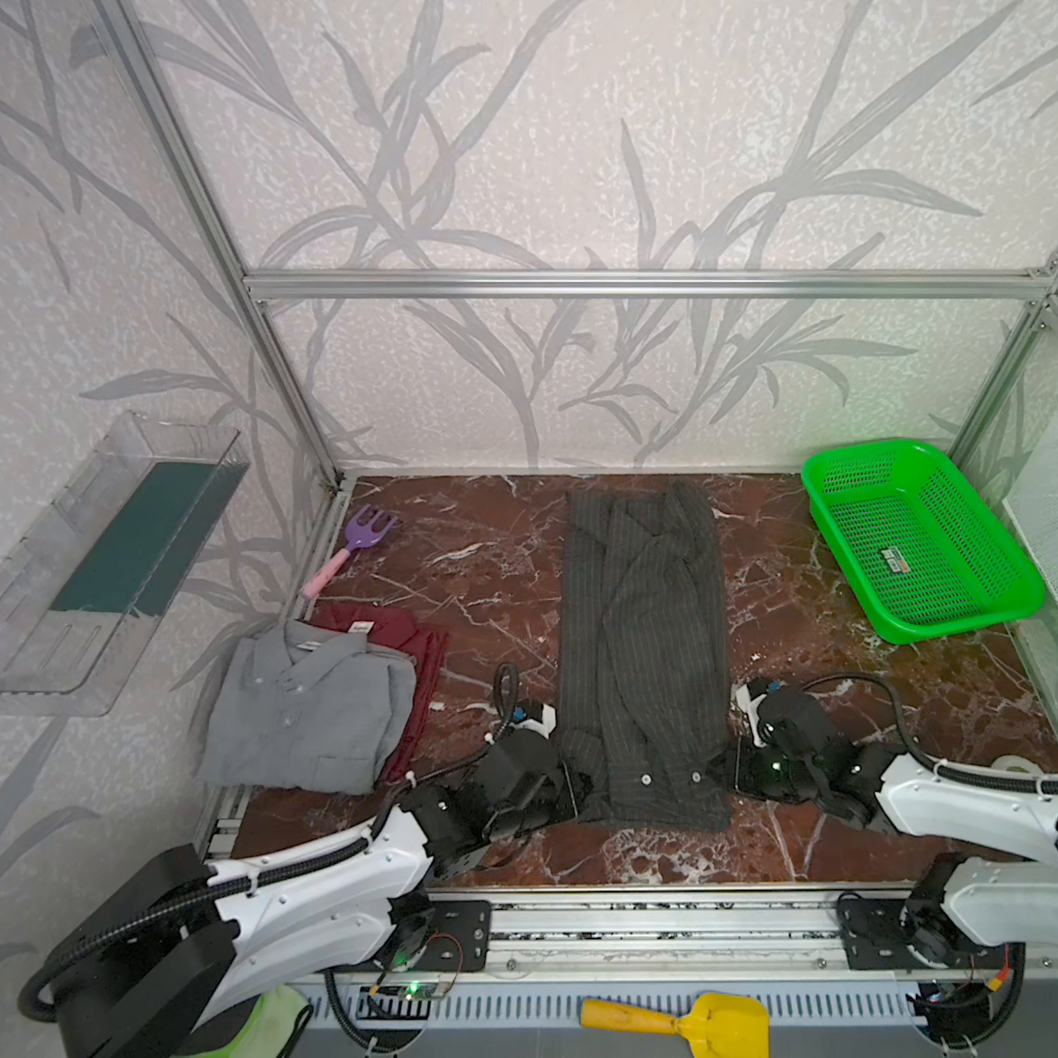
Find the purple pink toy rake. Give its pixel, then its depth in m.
(367, 532), 1.142 m
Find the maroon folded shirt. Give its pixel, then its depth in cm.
(331, 614), 102.5 cm
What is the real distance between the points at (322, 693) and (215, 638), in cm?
19.7
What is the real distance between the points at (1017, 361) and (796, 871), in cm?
86.0
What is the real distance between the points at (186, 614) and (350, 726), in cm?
27.0
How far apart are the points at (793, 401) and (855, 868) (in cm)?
74.9
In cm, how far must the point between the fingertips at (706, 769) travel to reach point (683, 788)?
4.0
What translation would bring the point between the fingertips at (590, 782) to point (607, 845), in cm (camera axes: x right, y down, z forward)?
2.3, 7.2, -1.9
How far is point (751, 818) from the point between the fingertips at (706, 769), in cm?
8.2
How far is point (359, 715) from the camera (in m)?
0.891
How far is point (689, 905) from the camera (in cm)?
78.8
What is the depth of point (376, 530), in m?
1.144
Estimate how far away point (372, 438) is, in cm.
122.9
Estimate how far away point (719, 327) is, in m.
1.061
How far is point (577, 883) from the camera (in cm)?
80.1
